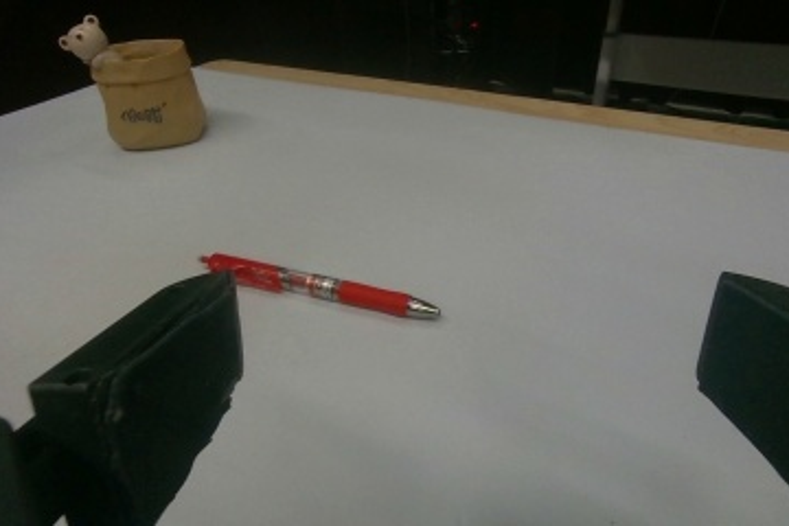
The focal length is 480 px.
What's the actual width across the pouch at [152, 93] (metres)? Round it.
0.07 meters
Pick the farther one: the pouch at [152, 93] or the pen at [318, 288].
The pouch
